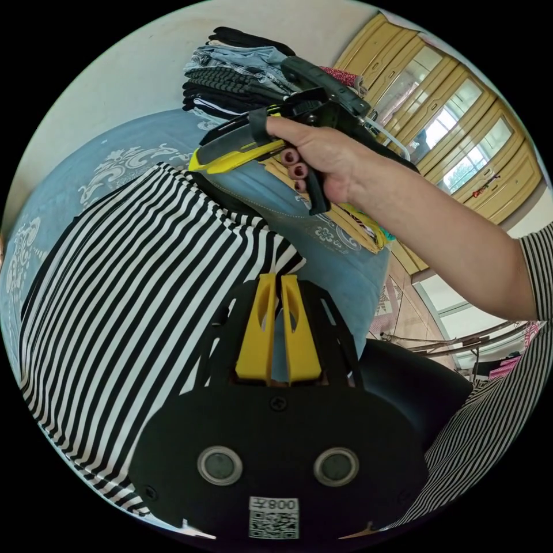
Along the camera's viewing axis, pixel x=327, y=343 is 74 mm out.
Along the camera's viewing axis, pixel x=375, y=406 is 43 mm out.
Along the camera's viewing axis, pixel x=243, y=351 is 70 mm out.
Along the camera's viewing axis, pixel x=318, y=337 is 78 mm out.
